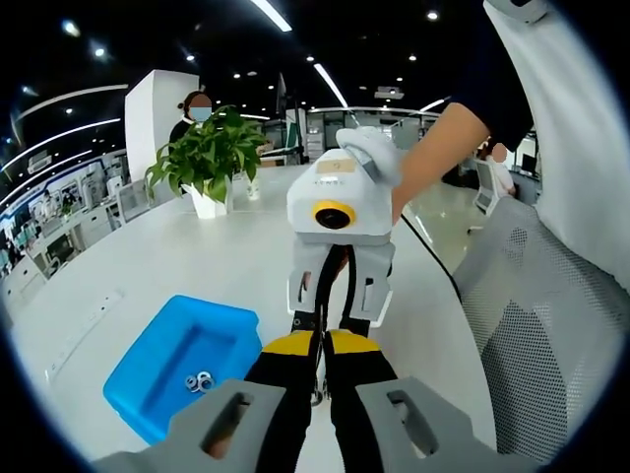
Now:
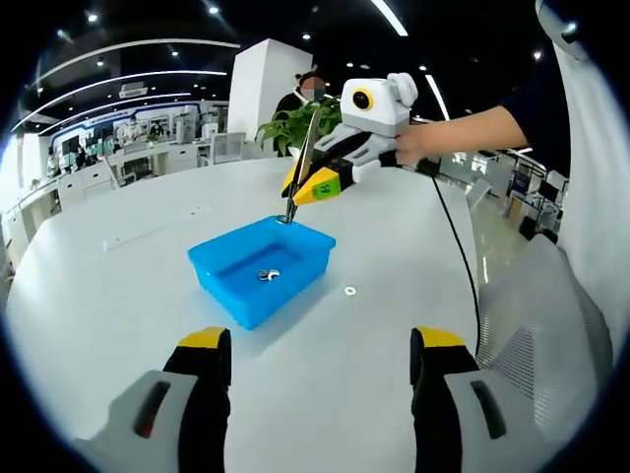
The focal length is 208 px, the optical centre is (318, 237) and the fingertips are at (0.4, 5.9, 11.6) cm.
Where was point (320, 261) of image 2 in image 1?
[250, 350]
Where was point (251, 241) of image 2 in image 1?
[167, 337]
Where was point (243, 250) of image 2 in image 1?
[159, 357]
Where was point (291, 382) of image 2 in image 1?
out of view
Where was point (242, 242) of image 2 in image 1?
[157, 343]
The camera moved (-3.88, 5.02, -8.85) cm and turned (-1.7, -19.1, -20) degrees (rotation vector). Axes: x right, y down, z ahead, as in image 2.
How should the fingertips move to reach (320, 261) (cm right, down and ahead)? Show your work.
In image 1: (250, 350)
Lens distortion: too large to triangulate
Depth: about 27.7 cm
Right of the camera = (x - centre x) * depth / focal length = (320 - 318) * 27.7 / 208 = 0.3 cm
Down from the camera = (y - centre y) * depth / focal length = (261 - 237) * 27.7 / 208 = 3.2 cm
From the fingertips = (right, down, depth) - fingertips = (0.3, 3.2, 27.7) - (0.4, 5.9, 11.6) = (-0.1, -2.7, 16.1) cm
Between the fingers? no
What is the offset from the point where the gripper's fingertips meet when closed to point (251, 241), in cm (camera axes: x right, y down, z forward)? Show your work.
In image 1: (167, 337)
Lens distortion: too large to triangulate
Depth: about 30.9 cm
Right of the camera: about -10.3 cm
Down from the camera: about 0.6 cm
From the fingertips = (right, down, depth) - fingertips = (-10.3, 0.6, 30.9) - (0.4, 5.9, 11.6) = (-10.7, -5.3, 19.3) cm
Between the fingers? no
